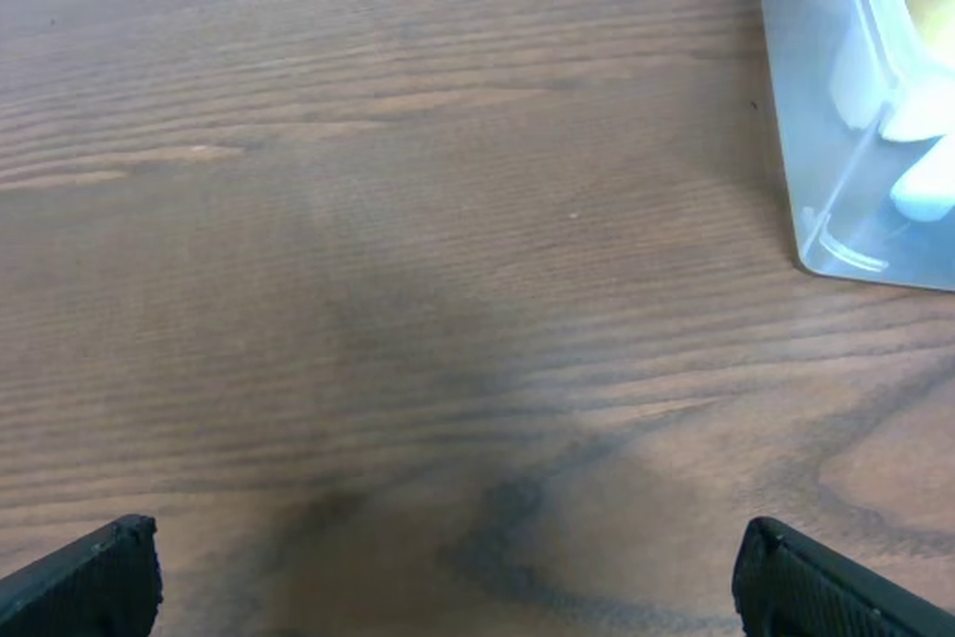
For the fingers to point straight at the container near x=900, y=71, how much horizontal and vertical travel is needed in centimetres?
Right: 13.0 centimeters, then up: 6.5 centimeters.
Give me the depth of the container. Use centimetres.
16.7 centimeters.
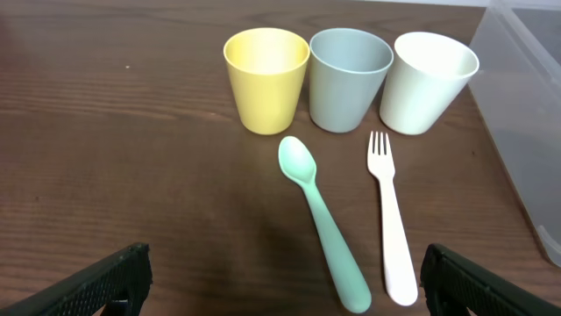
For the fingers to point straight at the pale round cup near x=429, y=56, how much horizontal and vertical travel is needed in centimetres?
Right: 15.3 centimeters, then up: 3.8 centimeters.
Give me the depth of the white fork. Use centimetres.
20.2 centimeters.
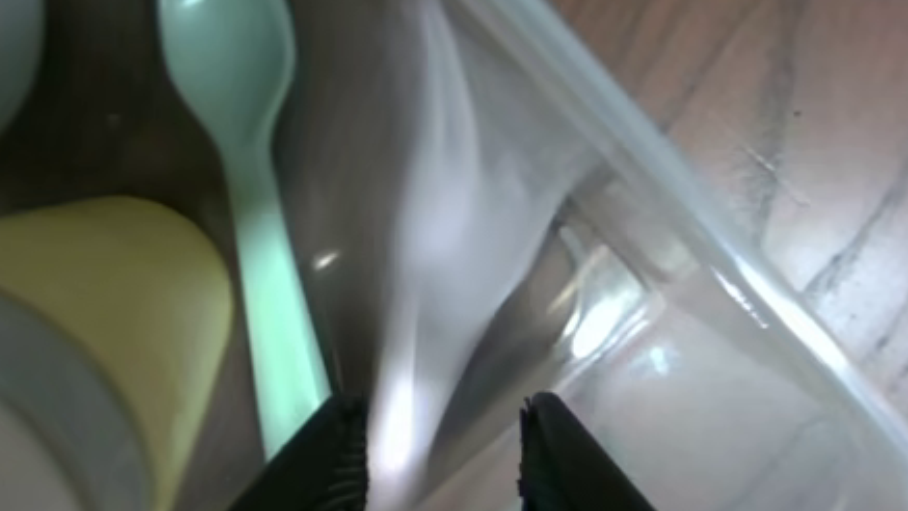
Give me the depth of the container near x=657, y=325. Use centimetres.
19.3 centimeters.
